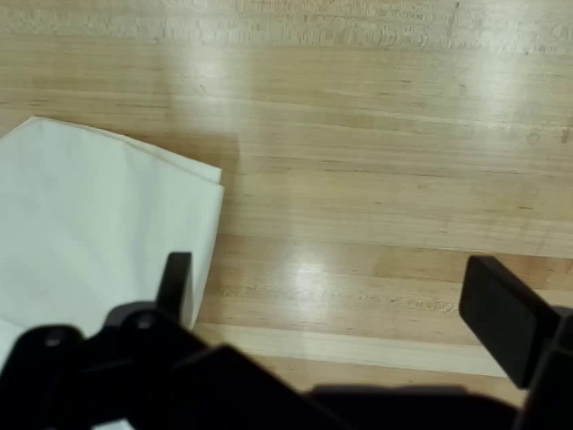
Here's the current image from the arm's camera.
Nearer to camera: the surface at (361, 377), or the surface at (123, 416)?

the surface at (123, 416)

Tell me the distance between the cloth at (64, 233) and the surface at (361, 377).

25.6 cm

50 cm — is the cloth at (64, 233) closer than that to the camera? (yes/no)

yes

How far is the surface at (483, 333) from me, looking through this camera?

15.3 cm

Now find how far the surface at (442, 105) is from the surface at (483, 333).

20.0 cm

Estimate, in the real 3D scene, the distance from the surface at (187, 85) to the surface at (281, 23).

6.9 cm

